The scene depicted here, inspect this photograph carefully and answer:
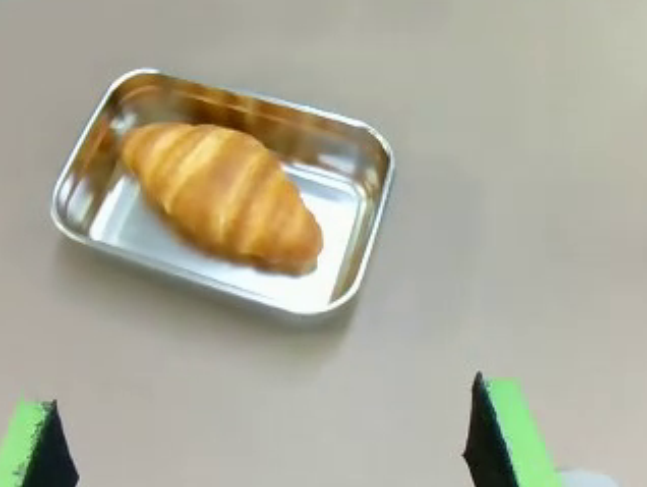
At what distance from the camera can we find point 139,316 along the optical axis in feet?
1.43

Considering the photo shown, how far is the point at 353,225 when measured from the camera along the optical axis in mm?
473

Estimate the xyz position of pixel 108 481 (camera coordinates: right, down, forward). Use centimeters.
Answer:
(-11.9, 13.7, 39.3)

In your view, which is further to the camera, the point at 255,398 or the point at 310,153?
the point at 310,153

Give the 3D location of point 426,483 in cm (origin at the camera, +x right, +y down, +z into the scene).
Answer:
(6.0, 13.7, 40.6)

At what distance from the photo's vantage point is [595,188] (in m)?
0.50

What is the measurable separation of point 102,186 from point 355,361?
0.19 m

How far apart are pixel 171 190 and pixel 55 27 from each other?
0.20 metres

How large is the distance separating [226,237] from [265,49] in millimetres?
170

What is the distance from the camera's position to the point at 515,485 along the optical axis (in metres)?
0.11

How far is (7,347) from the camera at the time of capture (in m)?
0.42

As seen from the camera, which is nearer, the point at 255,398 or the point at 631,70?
the point at 255,398

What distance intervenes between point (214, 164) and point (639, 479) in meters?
0.32

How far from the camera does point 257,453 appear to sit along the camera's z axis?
40.7 centimetres

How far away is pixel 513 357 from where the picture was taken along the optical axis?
0.44 m

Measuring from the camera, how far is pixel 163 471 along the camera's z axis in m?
0.40

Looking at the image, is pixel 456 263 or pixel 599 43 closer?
pixel 456 263

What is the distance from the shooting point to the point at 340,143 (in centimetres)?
45.8

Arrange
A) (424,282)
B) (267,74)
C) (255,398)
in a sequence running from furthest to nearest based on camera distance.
1. (267,74)
2. (424,282)
3. (255,398)

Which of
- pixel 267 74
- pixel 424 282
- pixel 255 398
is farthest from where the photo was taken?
pixel 267 74

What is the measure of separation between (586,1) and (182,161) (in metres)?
0.37

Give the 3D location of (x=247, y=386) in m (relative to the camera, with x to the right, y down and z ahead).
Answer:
(-0.043, 0.083, 0.424)

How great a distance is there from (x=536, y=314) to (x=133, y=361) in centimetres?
24.9
